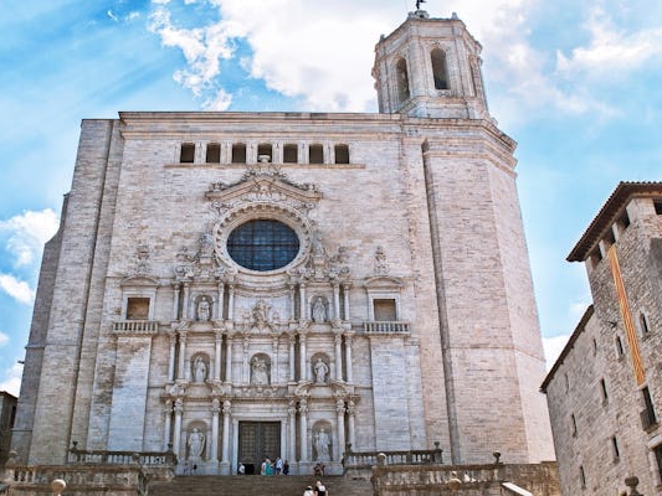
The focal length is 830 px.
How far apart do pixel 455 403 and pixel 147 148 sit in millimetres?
15795

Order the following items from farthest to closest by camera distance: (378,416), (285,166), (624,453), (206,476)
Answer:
(285,166) → (378,416) → (206,476) → (624,453)

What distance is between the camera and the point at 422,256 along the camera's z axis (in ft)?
103

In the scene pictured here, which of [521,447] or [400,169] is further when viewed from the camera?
[400,169]

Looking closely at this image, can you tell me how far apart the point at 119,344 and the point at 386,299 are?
950 cm

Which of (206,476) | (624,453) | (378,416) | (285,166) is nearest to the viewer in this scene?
(624,453)

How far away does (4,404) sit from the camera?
33.6 m

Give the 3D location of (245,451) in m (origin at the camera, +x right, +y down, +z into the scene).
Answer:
(-2.80, 6.64, 26.90)

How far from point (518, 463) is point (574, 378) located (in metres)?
4.80

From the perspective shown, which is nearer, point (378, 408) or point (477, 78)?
point (378, 408)

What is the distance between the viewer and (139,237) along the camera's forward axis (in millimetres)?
30788

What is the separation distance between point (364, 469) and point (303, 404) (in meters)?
4.22

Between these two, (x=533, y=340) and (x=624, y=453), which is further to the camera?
(x=533, y=340)

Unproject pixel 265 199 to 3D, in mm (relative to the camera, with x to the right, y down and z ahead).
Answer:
(-2560, -1903, 32071)

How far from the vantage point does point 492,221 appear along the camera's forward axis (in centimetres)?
3249

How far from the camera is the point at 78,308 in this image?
96.0 feet

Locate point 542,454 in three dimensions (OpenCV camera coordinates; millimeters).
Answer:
(7101, 6972, 28386)

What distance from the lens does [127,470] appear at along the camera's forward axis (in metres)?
18.9

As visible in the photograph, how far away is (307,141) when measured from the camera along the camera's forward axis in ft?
112

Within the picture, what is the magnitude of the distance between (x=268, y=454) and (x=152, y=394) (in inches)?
171

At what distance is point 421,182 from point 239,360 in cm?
1075

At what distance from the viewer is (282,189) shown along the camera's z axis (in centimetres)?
3223

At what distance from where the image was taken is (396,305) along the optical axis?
29.7 meters
